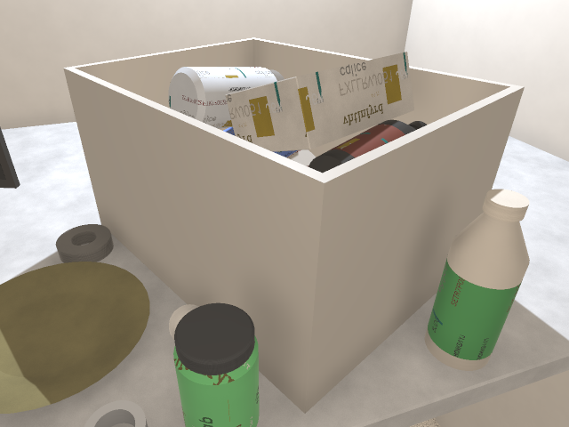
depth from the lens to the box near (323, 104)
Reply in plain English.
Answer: Maybe 37 centimetres.
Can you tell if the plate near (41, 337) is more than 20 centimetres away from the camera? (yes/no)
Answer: Yes.
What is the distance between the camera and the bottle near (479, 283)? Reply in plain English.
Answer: Estimated at 35 centimetres.
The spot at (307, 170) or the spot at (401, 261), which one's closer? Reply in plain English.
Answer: It's the spot at (307, 170).
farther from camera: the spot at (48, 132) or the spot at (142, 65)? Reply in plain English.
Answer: It's the spot at (48, 132).
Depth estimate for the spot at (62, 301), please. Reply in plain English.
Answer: Maybe 46 centimetres.
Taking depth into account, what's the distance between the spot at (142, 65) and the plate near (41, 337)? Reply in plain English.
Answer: I'd say 35 centimetres.
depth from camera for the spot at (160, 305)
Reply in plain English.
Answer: That's 46 centimetres.
